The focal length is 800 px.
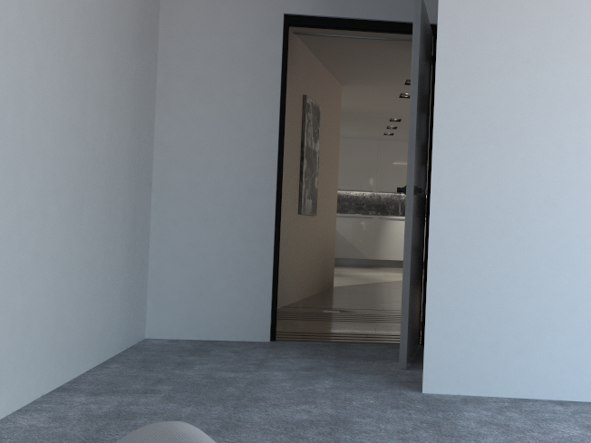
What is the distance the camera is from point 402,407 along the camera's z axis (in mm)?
3322

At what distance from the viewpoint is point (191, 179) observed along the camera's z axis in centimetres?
519

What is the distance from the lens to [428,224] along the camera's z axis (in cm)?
512

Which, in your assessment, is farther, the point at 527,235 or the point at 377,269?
the point at 377,269

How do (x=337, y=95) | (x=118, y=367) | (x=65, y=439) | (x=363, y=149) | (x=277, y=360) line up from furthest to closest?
(x=363, y=149) → (x=337, y=95) → (x=277, y=360) → (x=118, y=367) → (x=65, y=439)

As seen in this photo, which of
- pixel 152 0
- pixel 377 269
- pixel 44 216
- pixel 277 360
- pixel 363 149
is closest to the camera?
pixel 44 216

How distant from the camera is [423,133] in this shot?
4.73m

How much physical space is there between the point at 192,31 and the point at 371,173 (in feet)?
35.2

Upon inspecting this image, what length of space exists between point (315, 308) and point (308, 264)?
46.3 inches

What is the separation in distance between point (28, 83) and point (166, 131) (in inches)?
78.6

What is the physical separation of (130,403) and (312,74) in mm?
5413

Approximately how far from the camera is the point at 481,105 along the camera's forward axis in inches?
141

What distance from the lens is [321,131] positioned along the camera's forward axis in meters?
8.80

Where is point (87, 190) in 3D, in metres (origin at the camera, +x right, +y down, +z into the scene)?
(-0.96, -0.14, 3.95)

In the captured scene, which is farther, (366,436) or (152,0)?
(152,0)

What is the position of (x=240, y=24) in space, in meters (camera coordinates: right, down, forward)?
(-0.34, -1.25, 5.18)

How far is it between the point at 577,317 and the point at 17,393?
2.33 meters

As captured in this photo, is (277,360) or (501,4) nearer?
(501,4)

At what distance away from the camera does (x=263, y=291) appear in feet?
16.9

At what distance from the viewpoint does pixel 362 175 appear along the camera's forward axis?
15.7m

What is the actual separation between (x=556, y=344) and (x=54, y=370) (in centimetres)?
219

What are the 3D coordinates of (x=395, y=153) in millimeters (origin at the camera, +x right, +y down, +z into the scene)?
(1976, -1348, 15694)

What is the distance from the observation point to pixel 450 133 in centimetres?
360
